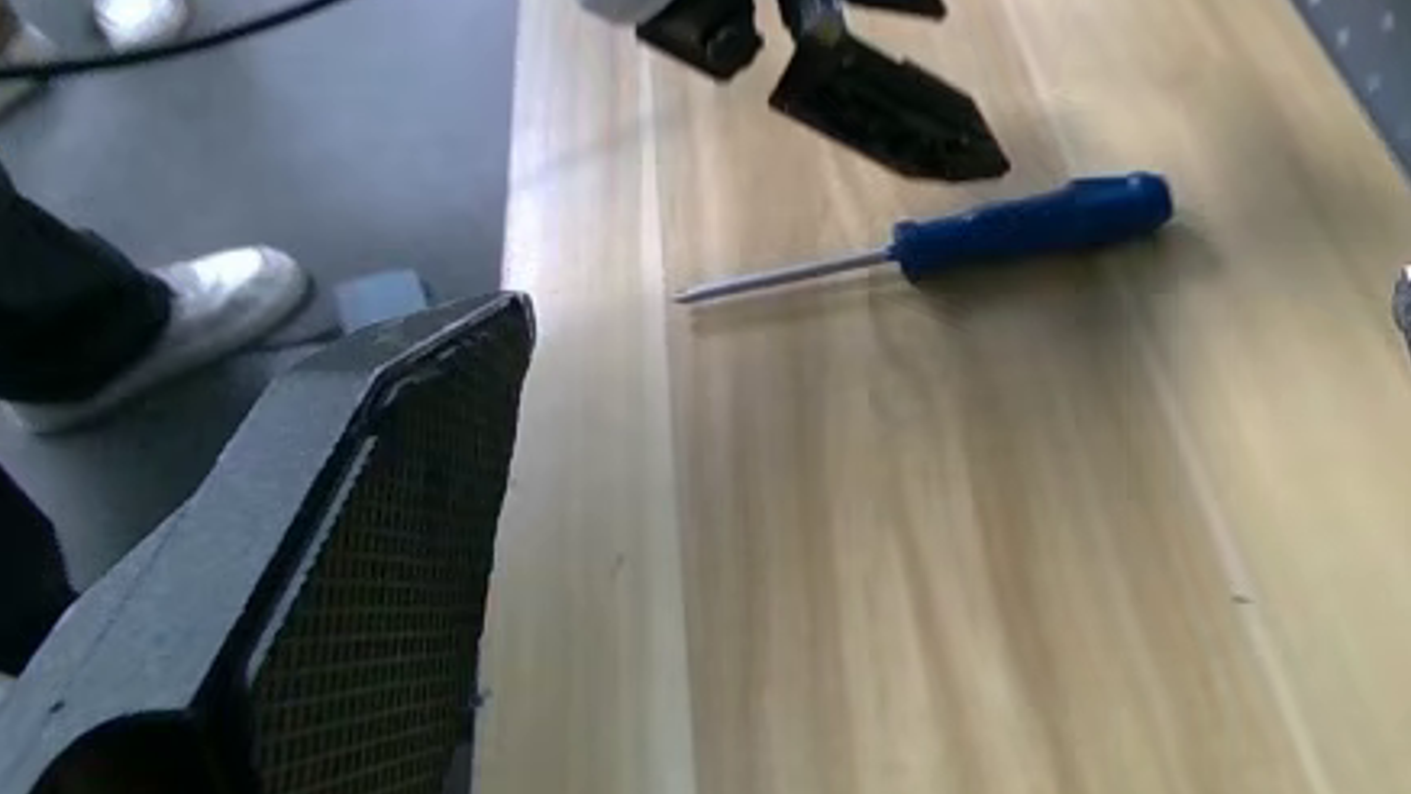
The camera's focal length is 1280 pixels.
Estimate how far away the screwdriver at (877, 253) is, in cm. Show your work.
Physical span: about 15.5 cm
Edges: (681, 291), (1169, 197)
Span in pixels = sqrt((1169 - 681)^2 + (291 - 197)^2) = 497 px
Depth = focal length * physical span / span in pixels = 1280 * 15.5 / 497 = 39.9 cm
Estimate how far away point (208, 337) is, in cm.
126.4
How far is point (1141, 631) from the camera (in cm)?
31.2
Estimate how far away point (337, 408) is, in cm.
7.4
